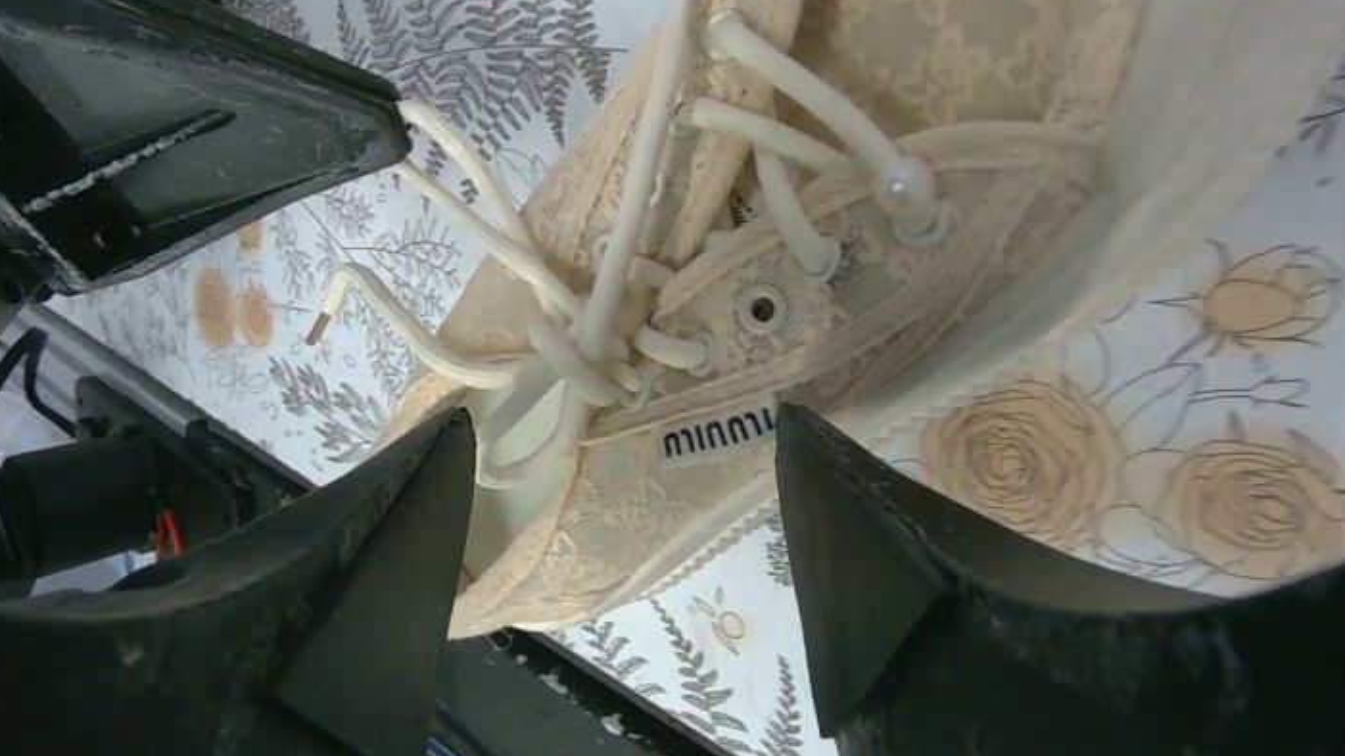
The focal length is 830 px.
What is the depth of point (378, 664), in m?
0.092
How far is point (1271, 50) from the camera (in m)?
0.115
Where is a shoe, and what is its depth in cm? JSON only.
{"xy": [753, 256], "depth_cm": 14.9}
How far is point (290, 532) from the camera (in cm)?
9.0
